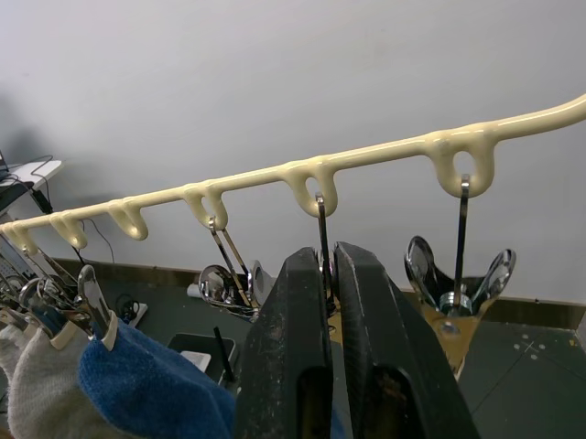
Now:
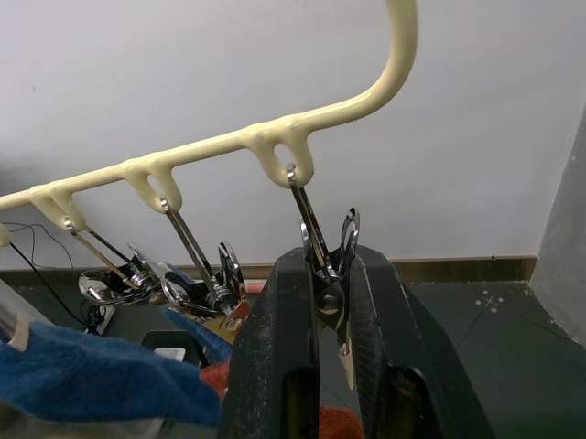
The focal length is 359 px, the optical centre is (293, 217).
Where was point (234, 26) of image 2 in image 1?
[295, 48]
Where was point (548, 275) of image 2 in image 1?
out of view
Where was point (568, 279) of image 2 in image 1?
out of view
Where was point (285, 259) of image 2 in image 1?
on the gripper
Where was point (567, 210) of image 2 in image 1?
out of view
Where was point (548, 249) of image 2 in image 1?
out of view
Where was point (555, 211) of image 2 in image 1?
out of view
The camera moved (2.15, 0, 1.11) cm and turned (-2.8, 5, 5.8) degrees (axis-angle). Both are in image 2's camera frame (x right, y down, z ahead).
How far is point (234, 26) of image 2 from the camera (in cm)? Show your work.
In image 1: (295, 48)
Lens distortion: small
Corrected for the turn = (295, 48) rotated by (2.8, -5, -5.8) degrees = (245, 27)
Parallax in x = 245 - 234 = 11 px
Pixels from centre = 245 - 293 = -48 px
Depth = (focal length * move right - pixels from centre * move ahead) / parallax = (359 * 2.15 - (-48) * 1.11) / 11 = (771.85 - (-53.28)) / 11 = 825.13 / 11 = 75.0 cm
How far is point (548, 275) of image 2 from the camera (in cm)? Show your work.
In image 1: out of view, so can't triangulate
Depth: about 94.4 cm
